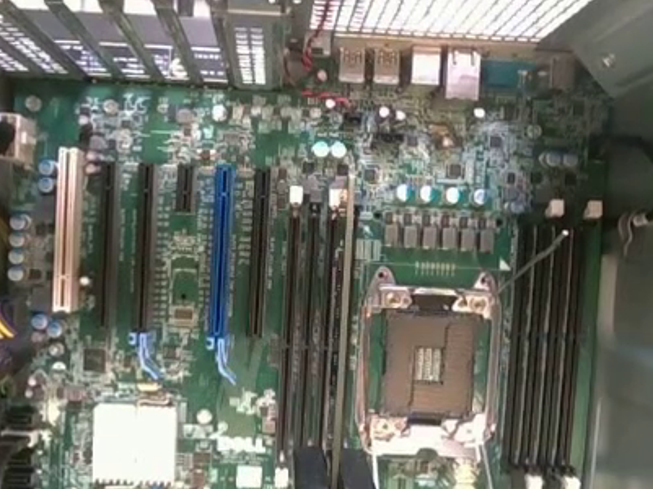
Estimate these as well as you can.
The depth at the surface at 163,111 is 34.0 cm.
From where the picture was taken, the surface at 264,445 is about 34.0 cm away.
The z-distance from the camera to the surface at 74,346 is 33.3 cm.
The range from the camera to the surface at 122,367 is 33.5 cm.
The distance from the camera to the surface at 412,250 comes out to 35.1 cm.
